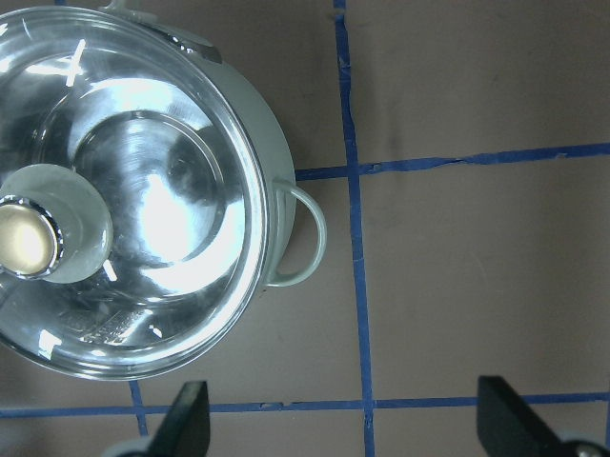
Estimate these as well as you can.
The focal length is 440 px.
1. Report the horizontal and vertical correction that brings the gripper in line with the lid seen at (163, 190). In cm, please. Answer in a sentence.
Lining up the fingers on the lid seen at (163, 190) means moving them 12.6 cm left and 7.1 cm up.
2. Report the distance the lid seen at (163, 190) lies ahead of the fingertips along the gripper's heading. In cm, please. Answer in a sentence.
The approach depth from the fingertips to the lid seen at (163, 190) is about 19.7 cm.
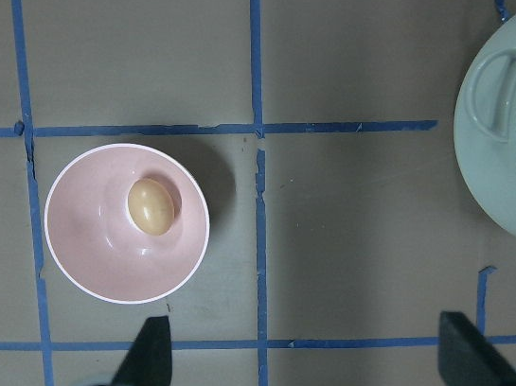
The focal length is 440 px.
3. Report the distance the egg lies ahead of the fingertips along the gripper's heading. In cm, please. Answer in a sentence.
The approach depth from the fingertips to the egg is about 26.5 cm.
